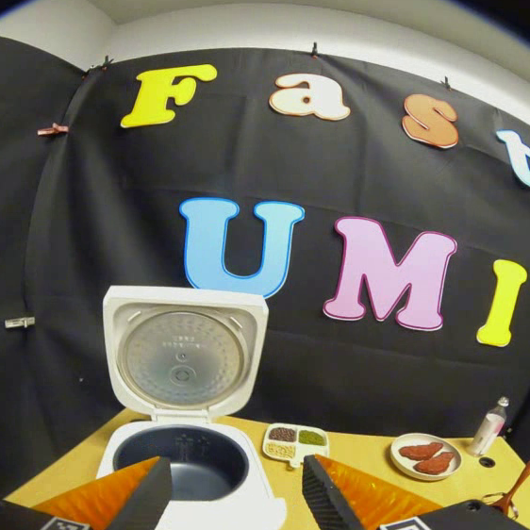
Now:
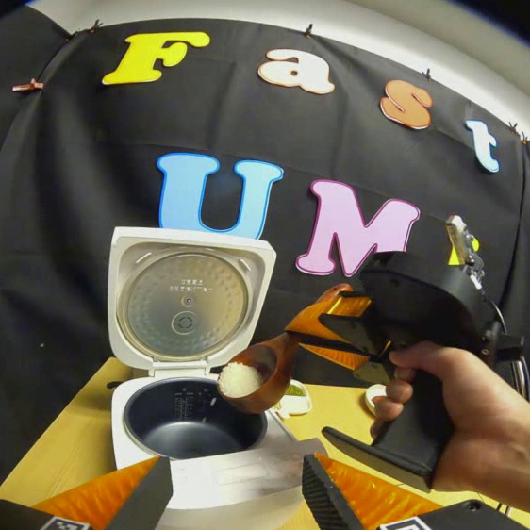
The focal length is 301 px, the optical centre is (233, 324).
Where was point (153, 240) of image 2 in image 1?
[140, 300]
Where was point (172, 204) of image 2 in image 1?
[195, 251]
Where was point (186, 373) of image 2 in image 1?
[186, 421]
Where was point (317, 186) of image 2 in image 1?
[341, 224]
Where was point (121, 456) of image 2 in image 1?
hidden
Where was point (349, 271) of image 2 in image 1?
[381, 315]
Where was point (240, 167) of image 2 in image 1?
[259, 209]
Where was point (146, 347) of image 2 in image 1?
[148, 395]
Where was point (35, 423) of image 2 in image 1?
[70, 449]
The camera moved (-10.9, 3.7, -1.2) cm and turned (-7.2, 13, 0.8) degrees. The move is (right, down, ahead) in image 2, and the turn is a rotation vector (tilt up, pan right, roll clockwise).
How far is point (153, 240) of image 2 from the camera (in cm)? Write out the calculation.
Match in image 1: (140, 300)
Lens distortion: too large to triangulate
Estimated depth ≈ 35.1 cm
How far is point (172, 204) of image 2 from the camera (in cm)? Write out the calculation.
Match in image 1: (195, 251)
Lens distortion: too large to triangulate
Estimated depth ≈ 68.6 cm
